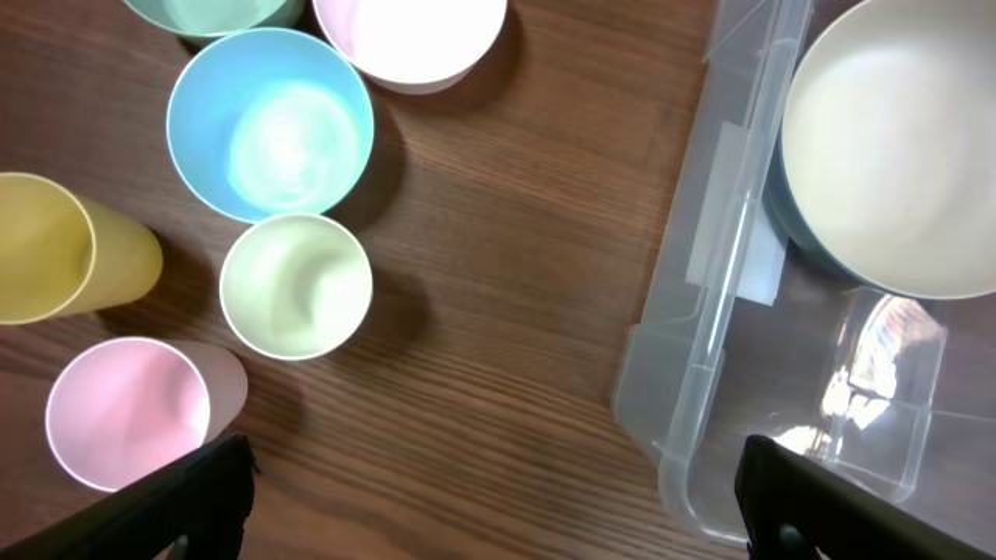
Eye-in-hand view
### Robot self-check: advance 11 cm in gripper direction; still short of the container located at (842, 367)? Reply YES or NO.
YES

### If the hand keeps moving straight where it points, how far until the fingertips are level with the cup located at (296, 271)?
9.0 in in the pointing direction.

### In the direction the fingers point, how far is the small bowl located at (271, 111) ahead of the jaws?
Still 11.3 in.

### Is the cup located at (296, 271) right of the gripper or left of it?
That's left.

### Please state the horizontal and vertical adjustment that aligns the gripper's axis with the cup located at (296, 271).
The alignment correction needed for the cup located at (296, 271) in the tool frame is 5.2 in left and 2.7 in down.

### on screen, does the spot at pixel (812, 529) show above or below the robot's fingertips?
In the camera image, the spot at pixel (812, 529) is below the robot's fingertips.

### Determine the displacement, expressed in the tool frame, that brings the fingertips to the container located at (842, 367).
The gripper should go 10.1 in right, 5.9 in down and 9.4 in forward.

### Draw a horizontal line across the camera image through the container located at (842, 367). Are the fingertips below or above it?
The fingertips appear below the container located at (842, 367) in the camera image.

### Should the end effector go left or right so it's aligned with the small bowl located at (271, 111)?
Left, no doubt.

